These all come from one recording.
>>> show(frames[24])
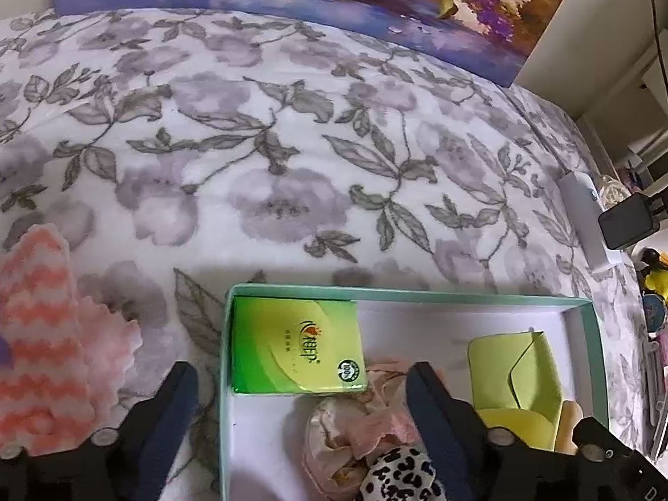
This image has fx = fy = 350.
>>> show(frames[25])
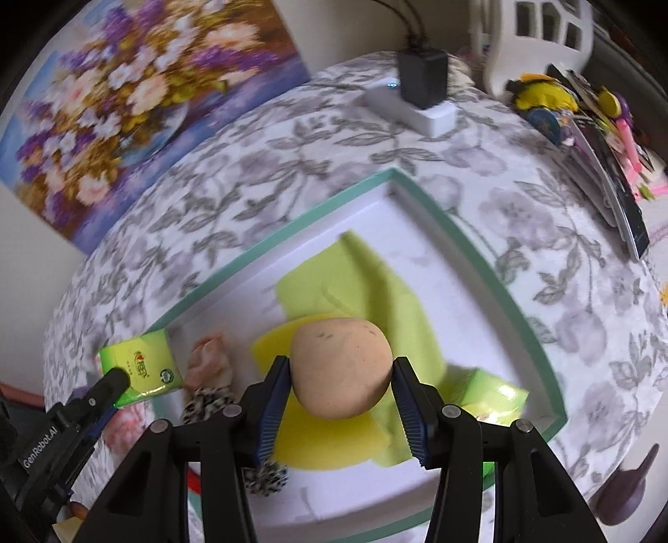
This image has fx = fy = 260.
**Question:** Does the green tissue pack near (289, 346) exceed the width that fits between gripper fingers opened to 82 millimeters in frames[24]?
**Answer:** no

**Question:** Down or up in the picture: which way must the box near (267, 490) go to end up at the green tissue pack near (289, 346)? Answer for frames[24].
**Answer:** up

